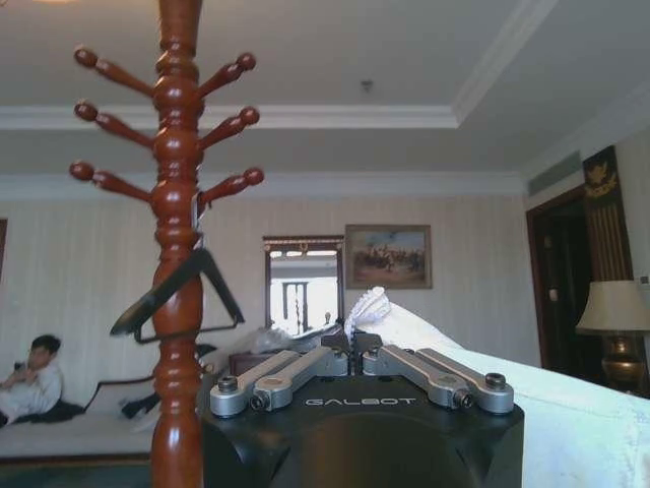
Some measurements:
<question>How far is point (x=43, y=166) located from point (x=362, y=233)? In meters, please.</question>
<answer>2.904 meters</answer>
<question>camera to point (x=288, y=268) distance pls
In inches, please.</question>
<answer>144.8 inches</answer>
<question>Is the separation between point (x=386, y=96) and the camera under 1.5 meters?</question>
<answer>no</answer>
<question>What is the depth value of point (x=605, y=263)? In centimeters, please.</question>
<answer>281.4 centimeters</answer>
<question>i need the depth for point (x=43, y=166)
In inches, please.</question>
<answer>137.4 inches</answer>
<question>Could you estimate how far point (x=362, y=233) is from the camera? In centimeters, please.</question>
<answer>379.8 centimeters</answer>
